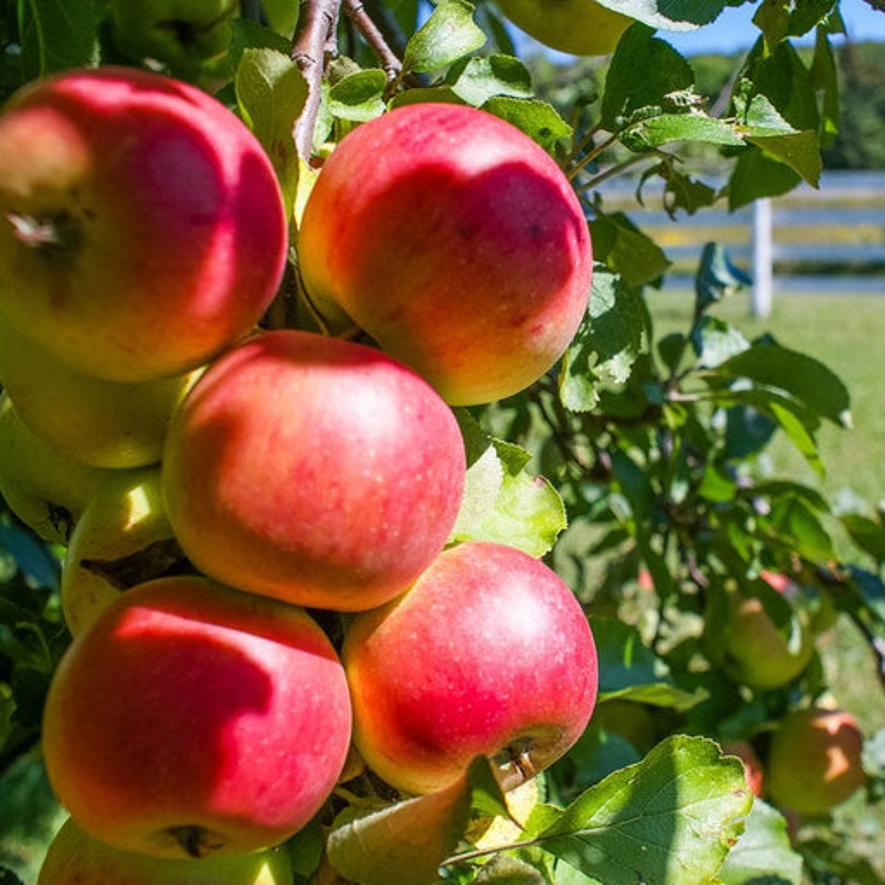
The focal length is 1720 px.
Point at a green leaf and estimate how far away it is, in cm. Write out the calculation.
Pixel: (273, 109)
Opposite edges: (261, 49), (291, 216)
Size in the image = √((291 − 261)² + (216 − 49)²) = 170 px
True size ≈ 4.3 cm
Depth = focal length × true size / size in the image = 1720 × 4.3 / 170 = 43.5 cm
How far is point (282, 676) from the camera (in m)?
0.390
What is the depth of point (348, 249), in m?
0.418
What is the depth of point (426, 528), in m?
0.399
